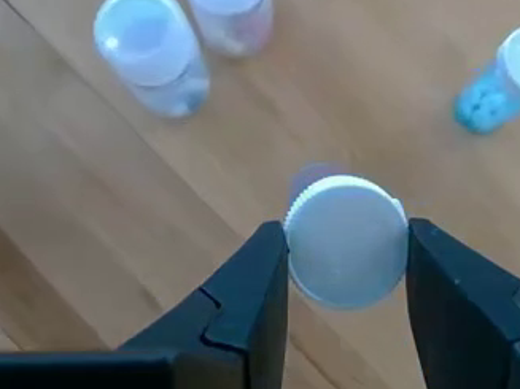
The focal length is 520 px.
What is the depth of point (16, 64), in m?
0.384
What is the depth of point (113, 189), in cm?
36.8
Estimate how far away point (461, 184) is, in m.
0.232
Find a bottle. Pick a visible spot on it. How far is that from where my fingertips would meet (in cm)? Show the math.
Where the fingertips would meet: at (350, 242), depth ≈ 10.9 cm
Bottle: at (147, 42), depth ≈ 17.5 cm
Ahead = object depth - fingertip depth = 17.5 - 10.9 = 6.6 cm
Right of the fingertips ≈ -6.3 cm
Down from the fingertips ≈ -5.7 cm
Total distance = √(ahead² + right² + down²) = √(6.6² + (-6.3)² + (-5.7)²) = 10.8 cm
